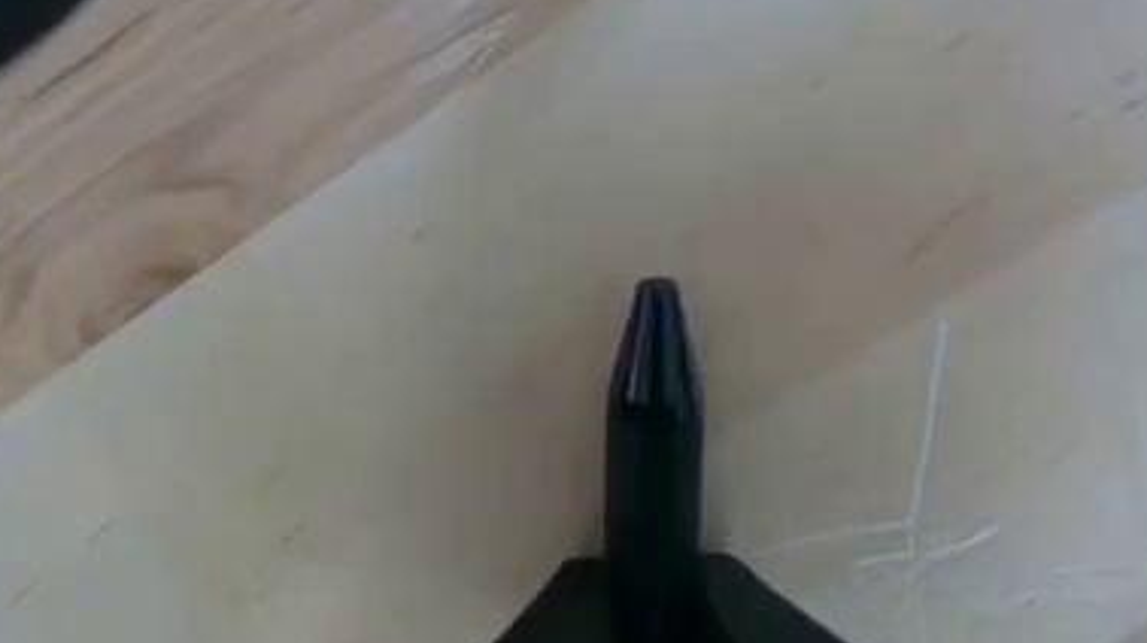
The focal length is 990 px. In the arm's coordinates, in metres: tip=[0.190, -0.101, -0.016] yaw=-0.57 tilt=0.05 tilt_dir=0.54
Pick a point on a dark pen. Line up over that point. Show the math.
Dark pen: pixel (650, 444)
Going straight down, the gripper lands at: (659, 608)
Offset right in the image ≈ -0.002 m
Offset up in the image ≈ 0.022 m
Image right, in the arm's axes = (cos(yaw), sin(yaw)) = (cos(-0.57), sin(-0.57)) = (0.842, -0.540)
Image up, in the arm's axes = (-sin(yaw), cos(yaw)) = (0.540, 0.842)
Move = offset right × image right + offset up × image up = -0.002 × (0.842, -0.540) + 0.022 × (0.540, 0.842) = (0.010, 0.020) m
New position = tip + move = (0.190, -0.101) + (0.010, 0.020) = (0.200, -0.081) m
Length of the move = √(0.010² + 0.020²) = 0.022 m
Lined up to begin with (within 0.02 m)? 0.022 ≥ 0.02, so no
